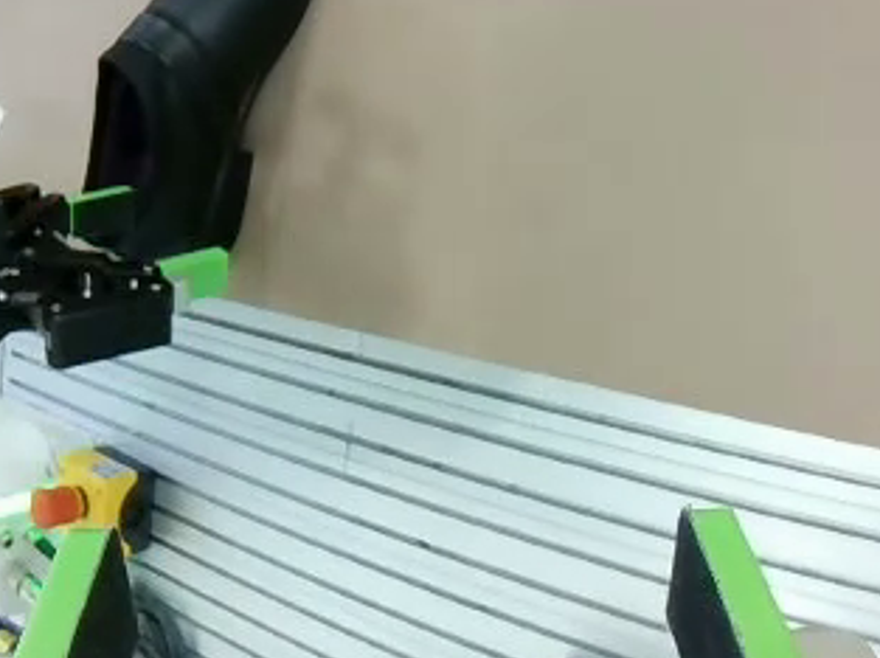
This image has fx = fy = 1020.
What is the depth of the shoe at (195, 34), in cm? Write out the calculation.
Physical span ≈ 8.4 cm
Endpoints: (136, 17), (276, 59)
Apparent span = √((276 − 136)² + (59 − 17)²) = 146 px
Depth = focal length × physical span / apparent span = 1020 × 8.4 / 146 = 58.7 cm
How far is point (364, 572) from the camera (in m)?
0.744
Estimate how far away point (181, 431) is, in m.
0.868
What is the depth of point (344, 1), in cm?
57.2
